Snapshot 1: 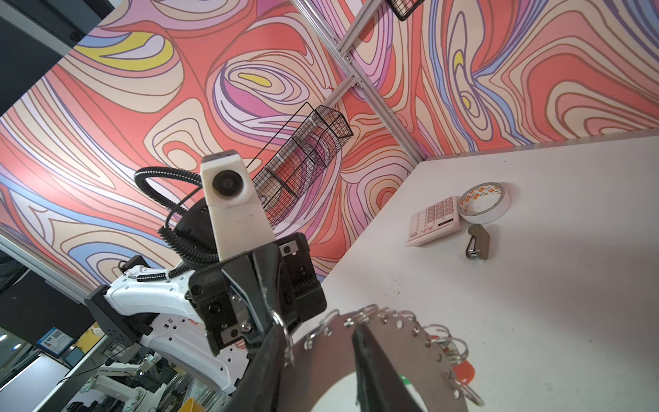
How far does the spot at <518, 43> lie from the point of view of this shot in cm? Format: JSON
{"value_cm": 42.8}
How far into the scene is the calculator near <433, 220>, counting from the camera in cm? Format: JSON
{"value_cm": 53.8}
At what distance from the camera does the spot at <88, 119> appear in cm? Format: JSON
{"value_cm": 62.7}
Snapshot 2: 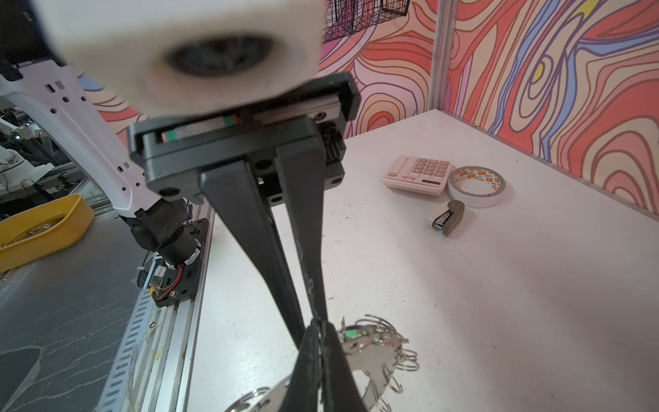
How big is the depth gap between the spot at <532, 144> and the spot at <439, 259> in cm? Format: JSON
{"value_cm": 14.8}
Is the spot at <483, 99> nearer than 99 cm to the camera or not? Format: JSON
{"value": true}
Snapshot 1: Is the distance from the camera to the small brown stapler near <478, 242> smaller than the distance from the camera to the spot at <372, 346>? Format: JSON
{"value": false}
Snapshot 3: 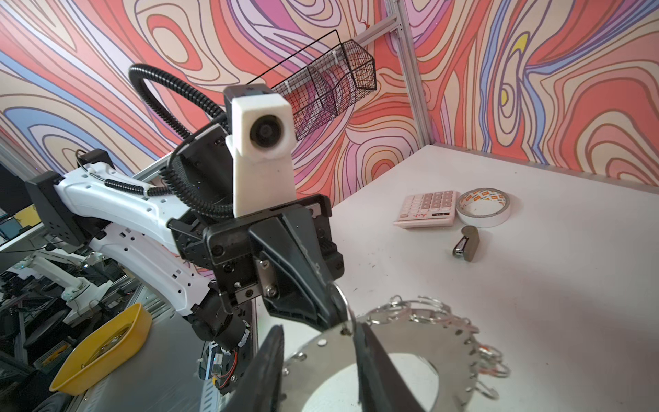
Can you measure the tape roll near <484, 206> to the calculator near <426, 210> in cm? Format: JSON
{"value_cm": 10.8}
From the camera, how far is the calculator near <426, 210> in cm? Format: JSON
{"value_cm": 52.2}
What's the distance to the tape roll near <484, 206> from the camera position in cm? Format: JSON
{"value_cm": 46.3}
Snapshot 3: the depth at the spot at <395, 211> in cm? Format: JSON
{"value_cm": 60.9}
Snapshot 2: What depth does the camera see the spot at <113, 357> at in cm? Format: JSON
{"value_cm": 35.8}
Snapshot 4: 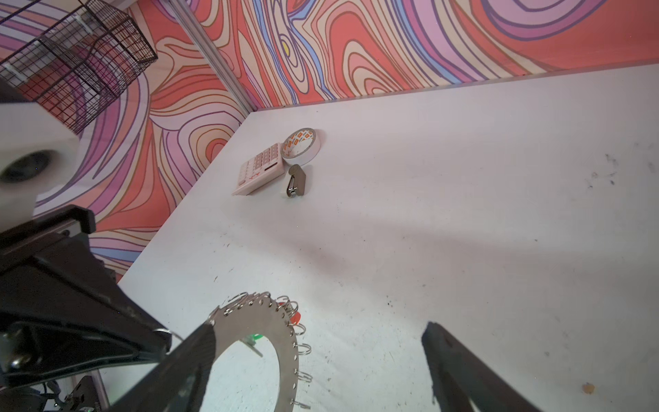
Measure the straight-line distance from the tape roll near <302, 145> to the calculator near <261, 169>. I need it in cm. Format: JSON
{"value_cm": 10.5}
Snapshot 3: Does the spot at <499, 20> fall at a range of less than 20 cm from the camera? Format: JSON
{"value": false}
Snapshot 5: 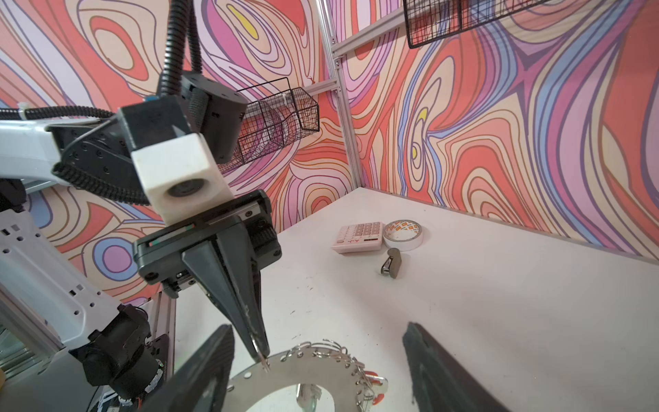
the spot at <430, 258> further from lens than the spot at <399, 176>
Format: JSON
{"value": false}
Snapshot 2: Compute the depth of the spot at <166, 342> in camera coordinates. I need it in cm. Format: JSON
{"value_cm": 35.8}
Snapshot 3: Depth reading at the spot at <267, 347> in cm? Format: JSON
{"value_cm": 7.8}
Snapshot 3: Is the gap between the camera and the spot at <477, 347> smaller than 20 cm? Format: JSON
{"value": true}
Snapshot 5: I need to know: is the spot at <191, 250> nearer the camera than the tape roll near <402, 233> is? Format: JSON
{"value": true}
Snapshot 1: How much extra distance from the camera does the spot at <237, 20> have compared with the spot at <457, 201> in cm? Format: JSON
{"value_cm": 15.6}
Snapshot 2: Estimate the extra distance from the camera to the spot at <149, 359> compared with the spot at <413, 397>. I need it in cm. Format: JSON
{"value_cm": 8.9}
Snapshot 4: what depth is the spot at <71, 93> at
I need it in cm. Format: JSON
{"value_cm": 49.1}
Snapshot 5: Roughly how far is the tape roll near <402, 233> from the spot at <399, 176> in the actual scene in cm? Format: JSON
{"value_cm": 28.0}
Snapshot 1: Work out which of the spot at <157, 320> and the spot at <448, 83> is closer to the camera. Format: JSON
{"value": "spot at <157, 320>"}
